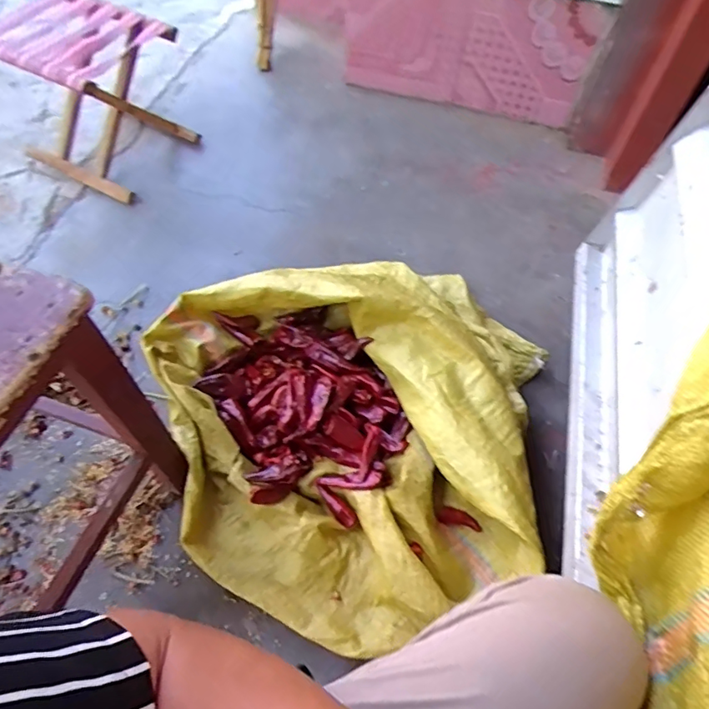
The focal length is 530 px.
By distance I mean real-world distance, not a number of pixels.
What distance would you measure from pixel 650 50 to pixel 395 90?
697 mm

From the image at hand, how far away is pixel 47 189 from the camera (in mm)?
2140

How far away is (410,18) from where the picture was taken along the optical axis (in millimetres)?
1450

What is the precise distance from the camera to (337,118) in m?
1.684

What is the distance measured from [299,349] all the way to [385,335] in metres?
0.170

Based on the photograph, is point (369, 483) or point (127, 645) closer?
point (127, 645)

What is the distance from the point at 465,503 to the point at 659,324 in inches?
14.46

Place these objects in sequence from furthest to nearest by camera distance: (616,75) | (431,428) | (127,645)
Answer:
(616,75), (431,428), (127,645)

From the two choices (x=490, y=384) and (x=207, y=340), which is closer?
(x=490, y=384)

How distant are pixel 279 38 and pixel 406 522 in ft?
5.795

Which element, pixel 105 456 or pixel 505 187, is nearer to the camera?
pixel 105 456

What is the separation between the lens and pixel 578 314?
2.411ft

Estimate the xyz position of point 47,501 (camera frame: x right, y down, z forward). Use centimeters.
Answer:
(-53.2, 25.5, 92.5)

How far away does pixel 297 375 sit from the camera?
2.906ft

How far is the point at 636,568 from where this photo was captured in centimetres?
47.4

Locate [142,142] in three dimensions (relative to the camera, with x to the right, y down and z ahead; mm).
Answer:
(-853, -853, 2148)

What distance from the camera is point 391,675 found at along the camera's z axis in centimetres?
39.2

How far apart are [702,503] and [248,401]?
67.0 centimetres

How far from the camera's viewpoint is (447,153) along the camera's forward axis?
5.009 feet

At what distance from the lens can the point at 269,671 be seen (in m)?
0.277

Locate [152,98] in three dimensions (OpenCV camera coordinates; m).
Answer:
(-0.844, -1.071, 2.230)

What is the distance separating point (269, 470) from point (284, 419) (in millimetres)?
84

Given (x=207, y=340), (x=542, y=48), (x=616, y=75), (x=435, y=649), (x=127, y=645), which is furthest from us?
(x=542, y=48)
